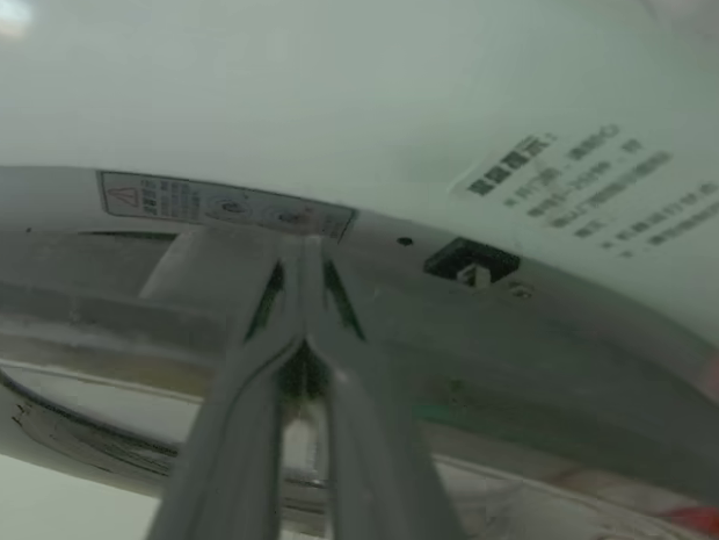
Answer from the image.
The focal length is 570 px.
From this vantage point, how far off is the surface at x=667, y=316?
I'd say 16.2 centimeters.

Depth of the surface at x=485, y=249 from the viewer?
I'd estimate 14.5 centimeters.

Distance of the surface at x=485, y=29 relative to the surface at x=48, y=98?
9.0 centimeters or so.

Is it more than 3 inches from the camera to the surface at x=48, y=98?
Yes.

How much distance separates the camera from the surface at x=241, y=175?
13.0 centimeters from the camera.

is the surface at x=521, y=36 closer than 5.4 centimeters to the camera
No.

